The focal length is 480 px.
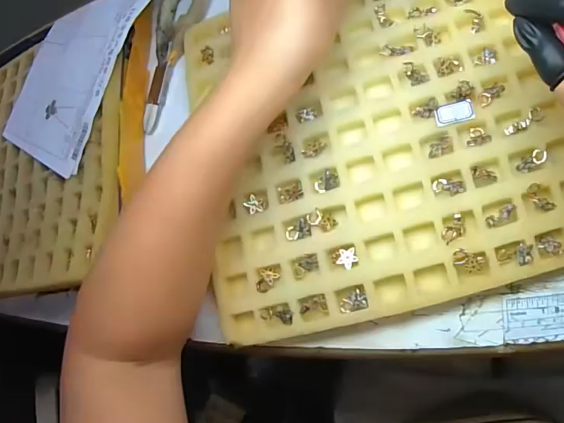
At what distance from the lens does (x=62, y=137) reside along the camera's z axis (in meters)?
0.377

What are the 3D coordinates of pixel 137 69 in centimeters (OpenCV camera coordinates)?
(-13.0, -12.1, 39.0)

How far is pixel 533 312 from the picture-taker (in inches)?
9.85

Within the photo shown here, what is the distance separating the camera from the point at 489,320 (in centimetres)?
26.1

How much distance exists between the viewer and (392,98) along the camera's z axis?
0.300 meters

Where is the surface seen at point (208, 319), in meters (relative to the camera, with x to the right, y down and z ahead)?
(-0.053, 0.075, 0.323)

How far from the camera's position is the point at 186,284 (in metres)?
0.272

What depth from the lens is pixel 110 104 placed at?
36.1cm

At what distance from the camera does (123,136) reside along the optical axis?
1.188 ft

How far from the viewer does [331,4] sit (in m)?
0.269

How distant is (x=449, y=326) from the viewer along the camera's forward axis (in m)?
0.271
